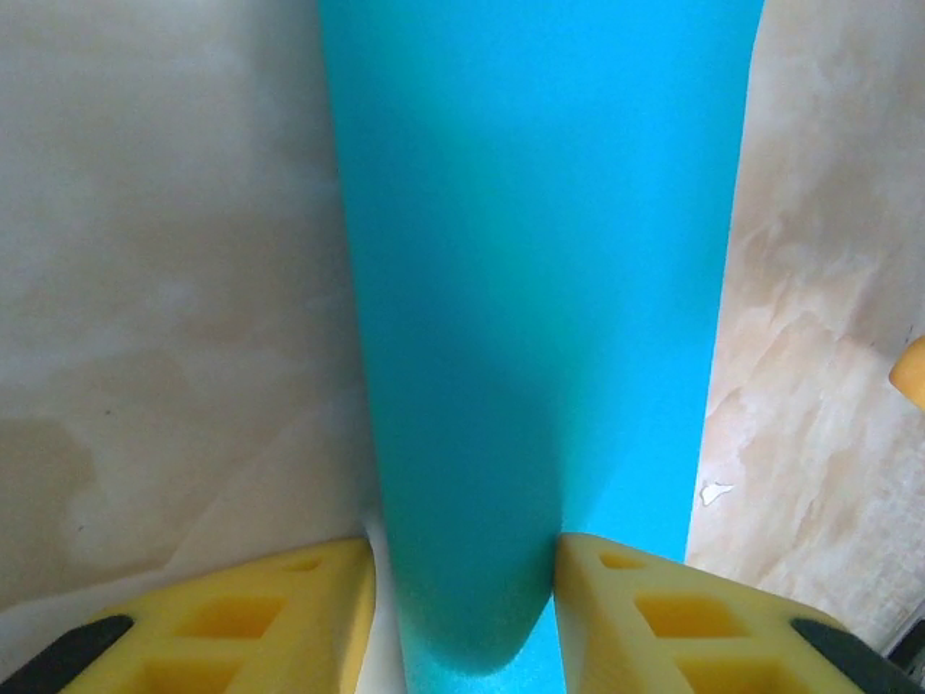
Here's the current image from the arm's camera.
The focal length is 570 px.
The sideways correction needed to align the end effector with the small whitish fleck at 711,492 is 0.069 m right.
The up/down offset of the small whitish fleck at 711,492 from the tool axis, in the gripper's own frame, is 0.030 m down.
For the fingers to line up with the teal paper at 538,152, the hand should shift 0.011 m right.
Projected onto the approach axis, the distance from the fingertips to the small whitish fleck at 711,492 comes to 0.053 m.
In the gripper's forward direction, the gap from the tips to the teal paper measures 0.011 m.
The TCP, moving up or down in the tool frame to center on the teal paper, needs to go 0.063 m up.
